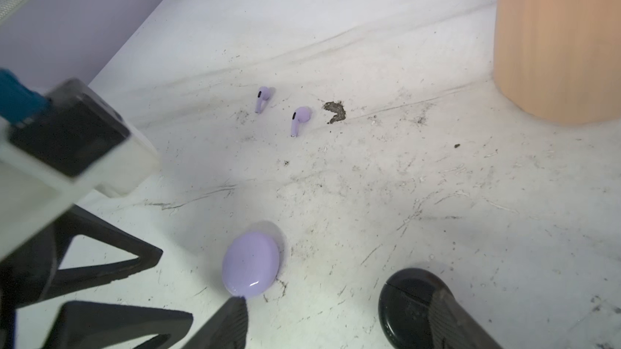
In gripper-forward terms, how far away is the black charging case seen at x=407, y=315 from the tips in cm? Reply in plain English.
In the gripper's forward direction, the gap from the tips to the black charging case seen at x=407, y=315 measures 3.7cm.

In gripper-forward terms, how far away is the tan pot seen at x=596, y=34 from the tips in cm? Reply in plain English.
In the gripper's forward direction, the gap from the tips to the tan pot seen at x=596, y=34 measures 7.6cm.

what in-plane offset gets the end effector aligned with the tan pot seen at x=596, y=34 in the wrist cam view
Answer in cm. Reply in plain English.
Getting the TCP in line with the tan pot seen at x=596, y=34 takes 13.3cm to the right and 8.6cm up.

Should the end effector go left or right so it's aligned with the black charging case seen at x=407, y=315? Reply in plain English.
Relative to my fingers, the black charging case seen at x=407, y=315 is on my right.

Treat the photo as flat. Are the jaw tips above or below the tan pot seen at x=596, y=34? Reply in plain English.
In the photo, the jaw tips are below the tan pot seen at x=596, y=34.

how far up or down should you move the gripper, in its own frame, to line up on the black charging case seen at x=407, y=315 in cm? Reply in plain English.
In the wrist camera image, the vertical offset of the black charging case seen at x=407, y=315 from the gripper's pointing line is 6.1cm down.

